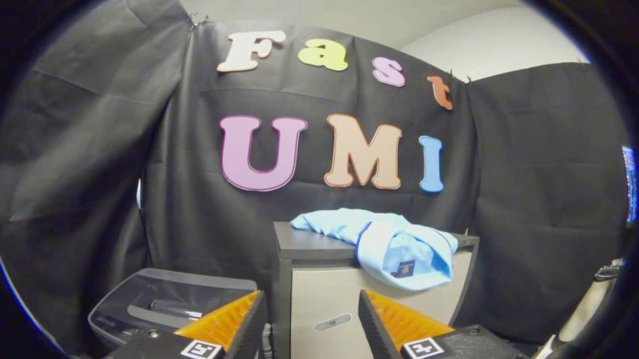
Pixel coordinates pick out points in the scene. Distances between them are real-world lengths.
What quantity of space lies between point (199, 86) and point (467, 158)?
133.9 centimetres

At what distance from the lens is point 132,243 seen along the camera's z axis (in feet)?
1.742

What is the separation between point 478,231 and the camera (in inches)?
38.99

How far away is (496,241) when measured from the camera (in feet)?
2.847

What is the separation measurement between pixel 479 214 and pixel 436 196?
38.8 centimetres

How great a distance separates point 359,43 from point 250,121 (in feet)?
2.624

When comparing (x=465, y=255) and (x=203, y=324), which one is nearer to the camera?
(x=203, y=324)

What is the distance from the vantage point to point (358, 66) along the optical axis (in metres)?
0.928

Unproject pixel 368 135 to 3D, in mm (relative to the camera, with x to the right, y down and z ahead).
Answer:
(196, -204, 864)

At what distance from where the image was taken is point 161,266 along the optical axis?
607mm

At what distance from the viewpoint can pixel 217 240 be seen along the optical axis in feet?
2.268

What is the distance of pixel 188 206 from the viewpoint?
2.233 ft

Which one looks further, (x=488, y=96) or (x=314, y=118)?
(x=488, y=96)

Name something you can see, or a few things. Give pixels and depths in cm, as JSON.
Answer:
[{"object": "grey machine", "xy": [165, 309], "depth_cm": 33.5}, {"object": "tall pale cabinet", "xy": [327, 355], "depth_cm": 25.2}, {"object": "light blue shirt", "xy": [384, 244], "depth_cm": 25.9}]

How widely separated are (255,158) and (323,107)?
0.348m

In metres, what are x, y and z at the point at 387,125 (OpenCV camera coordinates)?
(0.287, -0.268, 0.892)

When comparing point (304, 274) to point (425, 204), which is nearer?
point (304, 274)

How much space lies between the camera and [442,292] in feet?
1.007
